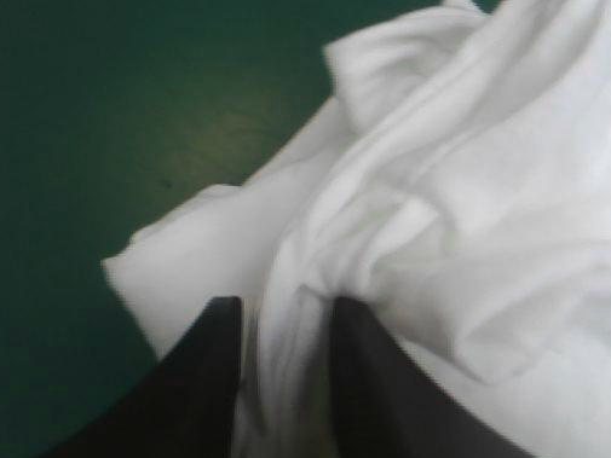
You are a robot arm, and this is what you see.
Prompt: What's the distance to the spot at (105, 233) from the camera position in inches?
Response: 6.4 inches

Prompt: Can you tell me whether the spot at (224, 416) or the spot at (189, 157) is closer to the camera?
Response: the spot at (224, 416)

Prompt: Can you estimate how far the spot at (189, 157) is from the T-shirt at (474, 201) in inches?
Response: 3.1 inches

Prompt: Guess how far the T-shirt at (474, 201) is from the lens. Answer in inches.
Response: 4.5 inches

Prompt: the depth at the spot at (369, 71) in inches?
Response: 5.1 inches

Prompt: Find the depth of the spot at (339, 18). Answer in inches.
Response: 6.2 inches

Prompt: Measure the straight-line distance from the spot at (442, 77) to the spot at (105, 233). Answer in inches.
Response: 3.8 inches

